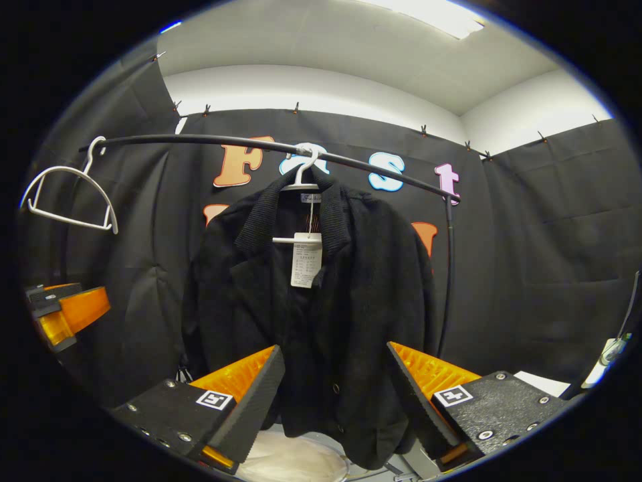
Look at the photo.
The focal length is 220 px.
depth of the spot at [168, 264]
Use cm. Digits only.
81.5
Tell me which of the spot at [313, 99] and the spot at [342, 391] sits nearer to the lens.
spot at [342, 391]
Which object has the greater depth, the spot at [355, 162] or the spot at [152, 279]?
spot at [152, 279]
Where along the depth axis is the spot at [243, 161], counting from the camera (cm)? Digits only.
94.1
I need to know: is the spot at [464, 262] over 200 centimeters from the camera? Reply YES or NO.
NO
